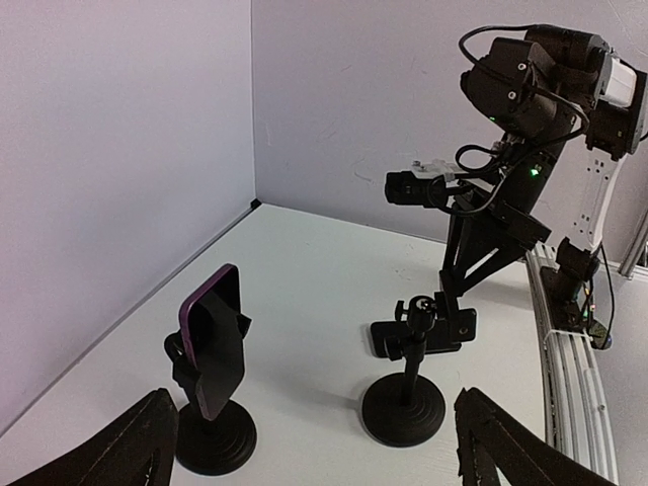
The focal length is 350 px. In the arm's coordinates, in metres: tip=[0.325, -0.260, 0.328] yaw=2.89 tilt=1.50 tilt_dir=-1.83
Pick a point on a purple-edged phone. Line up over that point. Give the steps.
Purple-edged phone: at (214, 349)
Going straight down, the gripper lands: below the picture
Offset right in the picture ≈ -0.081 m
Offset up in the picture ≈ 0.130 m
Picture right, in the arm's axes = (cos(yaw), sin(yaw)) = (cos(2.89), sin(2.89)) = (-0.969, 0.249)
Picture up, in the arm's axes = (-sin(yaw), cos(yaw)) = (-0.249, -0.969)
Move = offset right × picture right + offset up × picture up = -0.081 × (-0.969, 0.249) + 0.130 × (-0.249, -0.969) = (0.046, -0.146) m
Goal = tip + move = (0.325, -0.260) + (0.046, -0.146) = (0.371, -0.406) m
Length of the move = √(0.046² + (-0.146)²) = 0.153 m
Lined up to begin with (within 0.02 m)? 0.153 ≥ 0.02, so no
